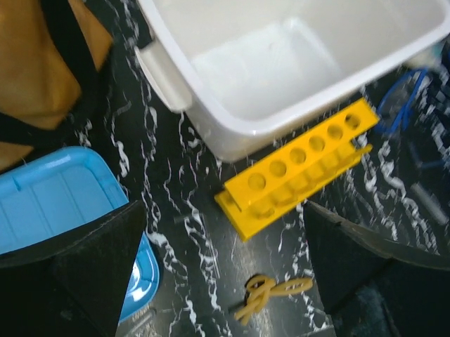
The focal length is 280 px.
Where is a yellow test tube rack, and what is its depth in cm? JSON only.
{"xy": [271, 187], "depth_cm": 32.7}
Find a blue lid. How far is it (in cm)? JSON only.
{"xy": [65, 189], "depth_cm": 37.5}
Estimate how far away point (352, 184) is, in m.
0.44
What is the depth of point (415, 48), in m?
0.30
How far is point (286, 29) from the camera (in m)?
0.50
